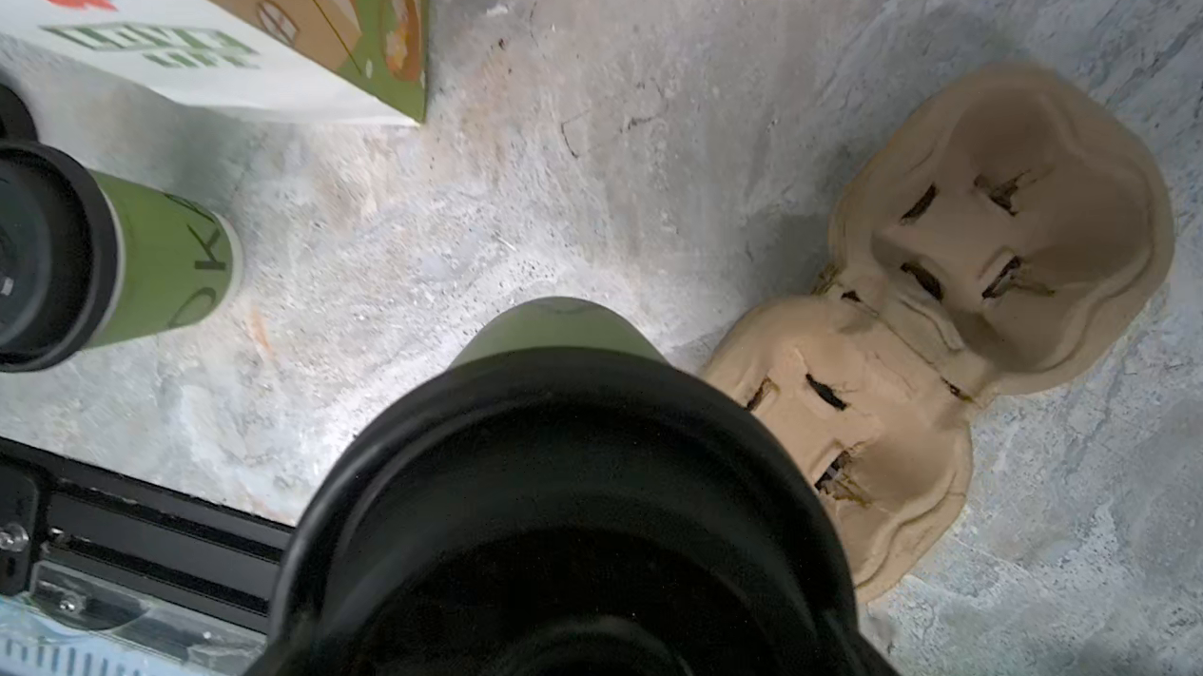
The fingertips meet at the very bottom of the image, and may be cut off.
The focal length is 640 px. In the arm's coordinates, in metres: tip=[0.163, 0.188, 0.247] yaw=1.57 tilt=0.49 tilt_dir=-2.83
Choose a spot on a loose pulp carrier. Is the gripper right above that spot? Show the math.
Loose pulp carrier: at (1011, 242)
Spot straight below the gripper: (557, 656)
Offset right in the picture: about 0.166 m
Offset up in the picture: about 0.069 m
Picture right, in the arm's axes = (cos(yaw), sin(yaw)) = (cos(1.57), sin(1.57)) = (0.001, 1.000)
Picture up, in the arm's axes = (-sin(yaw), cos(yaw)) = (-1.000, 0.001)
Move = offset right * picture right + offset up * picture up = 0.166 * (0.001, 1.000) + 0.069 * (-1.000, 0.001) = (-0.069, 0.166) m
Target = tip + move = (0.163, 0.188) + (-0.069, 0.166) = (0.094, 0.354) m
Length of the move = sqrt((-0.069)^2 + 0.166^2) = 0.180 m
Lined up (within 0.02 m)? 0.180 >= 0.02, so no
